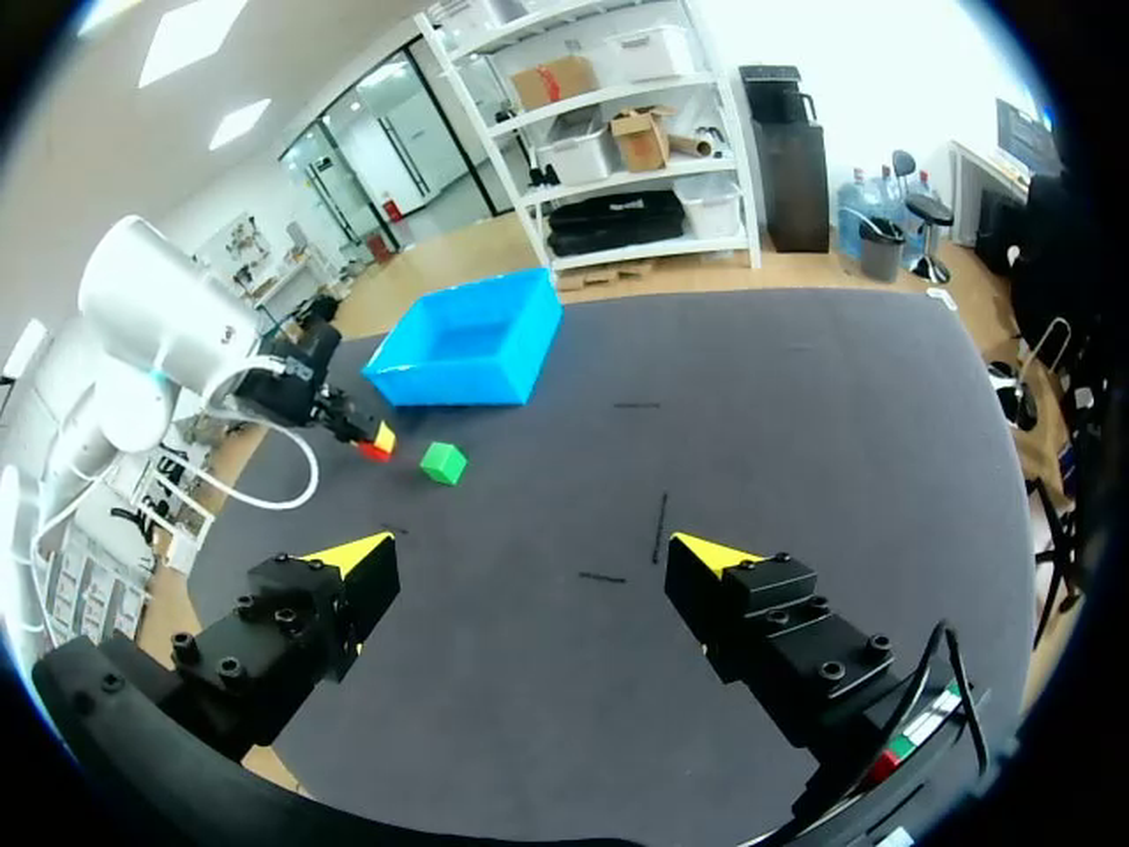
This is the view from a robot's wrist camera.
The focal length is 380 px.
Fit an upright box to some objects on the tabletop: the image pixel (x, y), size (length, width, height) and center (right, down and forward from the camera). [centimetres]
green cube: [445, 464]; [3.5, 3.4, 2.8]; [-11.8, 4.6, 36.3] cm

